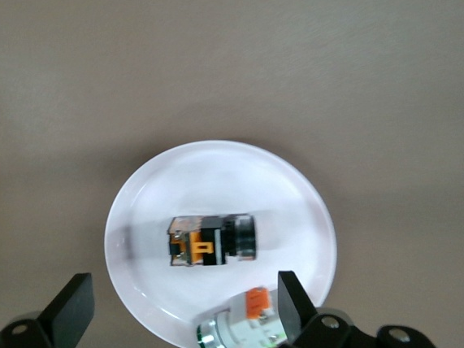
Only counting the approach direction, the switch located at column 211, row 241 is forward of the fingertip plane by 0.07m.
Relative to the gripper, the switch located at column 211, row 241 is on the right.
